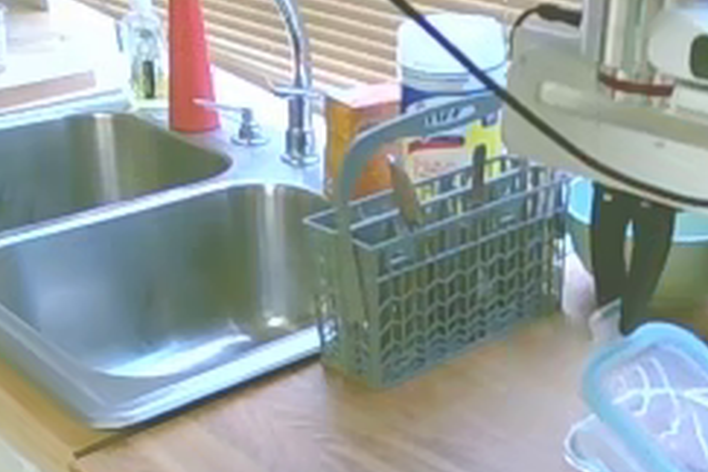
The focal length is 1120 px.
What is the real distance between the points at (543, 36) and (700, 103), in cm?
12.4
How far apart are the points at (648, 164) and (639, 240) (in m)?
0.053
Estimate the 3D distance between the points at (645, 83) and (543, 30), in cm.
9.6
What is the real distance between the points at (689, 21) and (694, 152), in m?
0.077
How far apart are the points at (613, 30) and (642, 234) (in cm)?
13.1
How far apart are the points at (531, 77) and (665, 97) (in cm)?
10.1
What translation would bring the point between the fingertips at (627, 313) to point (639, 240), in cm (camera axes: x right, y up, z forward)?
0.3, 4.3, -4.3
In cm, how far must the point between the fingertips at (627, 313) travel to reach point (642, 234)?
6.5
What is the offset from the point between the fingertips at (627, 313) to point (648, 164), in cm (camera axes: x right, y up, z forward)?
0.4, 8.3, -7.6
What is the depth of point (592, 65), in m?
0.670
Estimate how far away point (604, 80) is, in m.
0.657
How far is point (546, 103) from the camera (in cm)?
70.3
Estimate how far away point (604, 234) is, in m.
0.720
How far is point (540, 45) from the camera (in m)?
0.691
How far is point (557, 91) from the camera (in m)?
0.697
